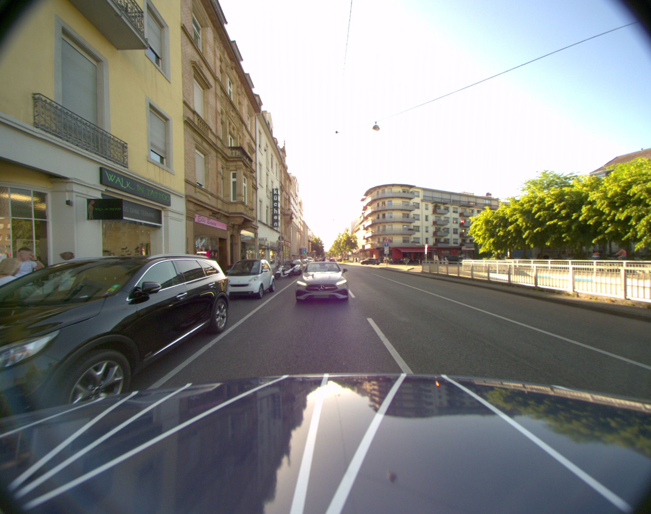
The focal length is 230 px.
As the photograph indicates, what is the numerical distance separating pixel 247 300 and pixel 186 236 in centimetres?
488

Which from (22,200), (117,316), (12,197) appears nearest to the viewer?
(117,316)

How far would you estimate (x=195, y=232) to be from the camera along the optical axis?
38.4 ft

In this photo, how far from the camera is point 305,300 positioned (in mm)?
7437

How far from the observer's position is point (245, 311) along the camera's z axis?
24.2 feet

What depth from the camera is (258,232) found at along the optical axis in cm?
2295

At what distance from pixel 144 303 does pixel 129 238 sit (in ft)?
34.1

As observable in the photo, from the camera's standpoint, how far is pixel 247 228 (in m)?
17.5

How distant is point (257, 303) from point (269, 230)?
19.7m

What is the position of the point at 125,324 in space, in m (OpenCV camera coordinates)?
(-2.22, 0.72, 2.53)

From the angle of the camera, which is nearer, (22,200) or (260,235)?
(22,200)

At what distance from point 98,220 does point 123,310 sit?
5828 millimetres

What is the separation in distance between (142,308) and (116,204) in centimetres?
553

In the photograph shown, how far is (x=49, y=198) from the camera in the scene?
19.8 feet

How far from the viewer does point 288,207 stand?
1675 inches

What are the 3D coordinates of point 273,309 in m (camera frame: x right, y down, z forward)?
(-1.76, 1.65, 7.56)

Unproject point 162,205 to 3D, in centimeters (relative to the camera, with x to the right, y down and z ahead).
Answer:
(-677, -220, 940)

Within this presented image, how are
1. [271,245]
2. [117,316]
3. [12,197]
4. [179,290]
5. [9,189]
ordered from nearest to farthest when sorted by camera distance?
1. [117,316]
2. [179,290]
3. [9,189]
4. [12,197]
5. [271,245]

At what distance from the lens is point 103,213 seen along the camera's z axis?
21.0ft

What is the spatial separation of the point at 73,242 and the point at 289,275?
13227 millimetres

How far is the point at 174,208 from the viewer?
404 inches

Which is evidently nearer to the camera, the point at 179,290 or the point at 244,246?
the point at 179,290

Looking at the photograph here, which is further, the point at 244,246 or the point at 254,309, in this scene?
the point at 244,246
